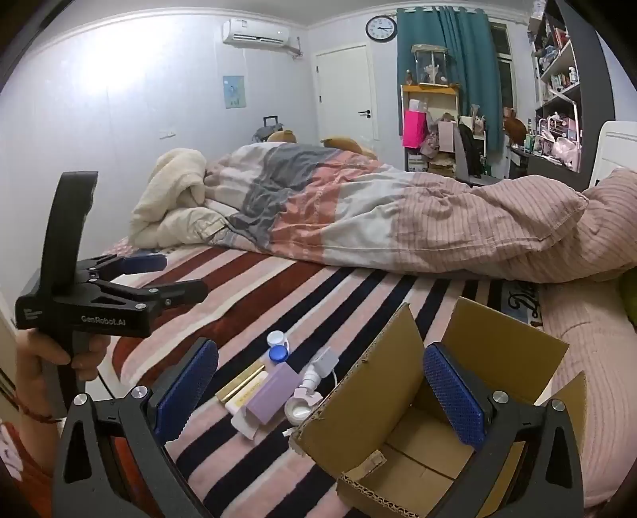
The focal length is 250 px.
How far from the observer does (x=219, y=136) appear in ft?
7.056

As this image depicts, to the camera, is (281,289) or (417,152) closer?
(281,289)

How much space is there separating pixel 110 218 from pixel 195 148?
106.6cm

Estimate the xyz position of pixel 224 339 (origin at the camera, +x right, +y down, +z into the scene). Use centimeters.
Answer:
(-16.5, 11.9, 40.3)

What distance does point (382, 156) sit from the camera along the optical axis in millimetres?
2832

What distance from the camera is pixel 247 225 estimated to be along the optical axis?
0.692 m

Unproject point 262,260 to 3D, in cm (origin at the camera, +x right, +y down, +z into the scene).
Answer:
(-14.1, -3.0, 62.5)

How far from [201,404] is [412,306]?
15.99 inches

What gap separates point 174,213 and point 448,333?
820mm

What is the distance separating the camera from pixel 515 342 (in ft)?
0.532

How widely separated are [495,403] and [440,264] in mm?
423

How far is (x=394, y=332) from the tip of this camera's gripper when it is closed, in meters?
0.086

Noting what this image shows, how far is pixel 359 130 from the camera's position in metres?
2.827

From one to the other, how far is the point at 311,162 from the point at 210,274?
1.464 ft

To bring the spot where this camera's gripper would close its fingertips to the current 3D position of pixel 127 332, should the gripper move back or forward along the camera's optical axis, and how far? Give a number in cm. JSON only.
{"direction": "back", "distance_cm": 1.8}

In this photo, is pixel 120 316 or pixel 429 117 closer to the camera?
pixel 120 316

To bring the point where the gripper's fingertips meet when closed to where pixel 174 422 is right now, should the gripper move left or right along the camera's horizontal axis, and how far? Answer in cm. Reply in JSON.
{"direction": "left", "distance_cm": 5.5}

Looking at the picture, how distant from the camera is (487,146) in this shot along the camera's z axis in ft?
5.990

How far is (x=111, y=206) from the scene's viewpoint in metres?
1.540

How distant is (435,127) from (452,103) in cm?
39.7

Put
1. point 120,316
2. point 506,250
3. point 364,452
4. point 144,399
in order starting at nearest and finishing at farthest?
point 144,399 < point 120,316 < point 364,452 < point 506,250

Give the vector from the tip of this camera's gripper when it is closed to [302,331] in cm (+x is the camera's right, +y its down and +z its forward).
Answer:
(-2.7, 6.6, 28.5)

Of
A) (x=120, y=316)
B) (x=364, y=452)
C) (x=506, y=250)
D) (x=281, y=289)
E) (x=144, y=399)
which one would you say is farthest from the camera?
(x=281, y=289)

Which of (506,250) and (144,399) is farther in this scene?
(506,250)

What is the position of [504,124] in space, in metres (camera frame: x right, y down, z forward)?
(1.919, -1.507, 1.614)

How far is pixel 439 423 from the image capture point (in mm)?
233

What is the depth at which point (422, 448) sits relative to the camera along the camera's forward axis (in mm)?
212
